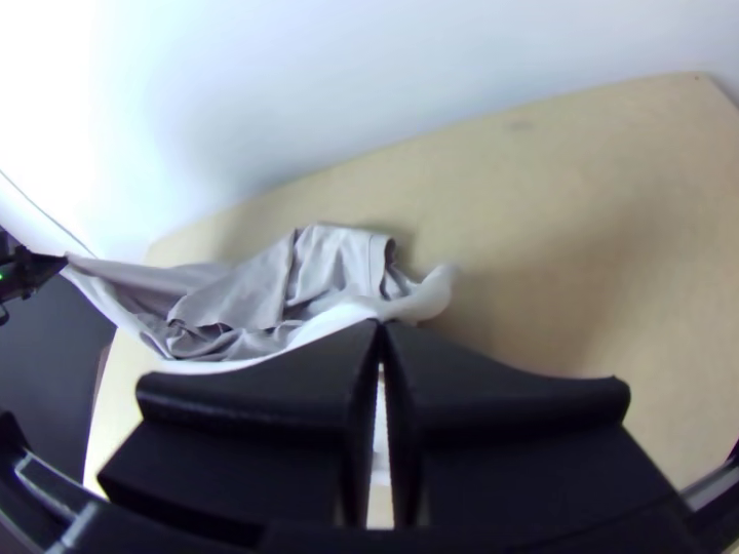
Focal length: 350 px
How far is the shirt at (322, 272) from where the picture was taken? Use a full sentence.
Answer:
The shirt at (322, 272) is at a depth of 401 mm.
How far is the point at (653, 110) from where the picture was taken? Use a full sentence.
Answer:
The point at (653, 110) is at a depth of 284 mm.
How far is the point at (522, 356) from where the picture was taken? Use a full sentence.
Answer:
The point at (522, 356) is at a depth of 264 mm.
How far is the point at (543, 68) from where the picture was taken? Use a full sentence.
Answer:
The point at (543, 68) is at a depth of 367 mm.
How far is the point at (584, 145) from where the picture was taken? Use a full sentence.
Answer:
The point at (584, 145) is at a depth of 321 mm.
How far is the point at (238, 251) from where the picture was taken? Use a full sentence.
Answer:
The point at (238, 251) is at a depth of 557 mm.
